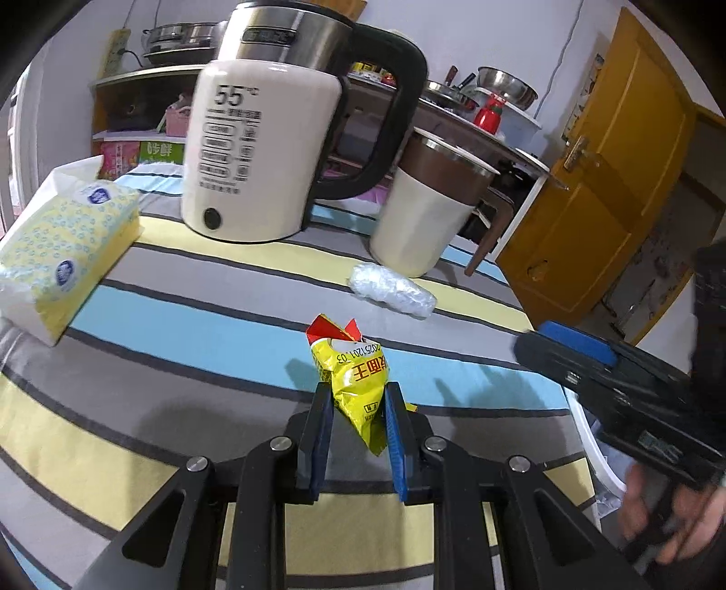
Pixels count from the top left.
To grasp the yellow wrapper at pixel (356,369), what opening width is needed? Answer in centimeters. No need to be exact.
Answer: roughly 2 cm
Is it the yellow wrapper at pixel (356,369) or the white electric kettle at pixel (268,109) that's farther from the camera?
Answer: Farther: the white electric kettle
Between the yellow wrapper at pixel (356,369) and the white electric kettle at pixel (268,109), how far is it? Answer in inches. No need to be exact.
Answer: I'd say 7 in.
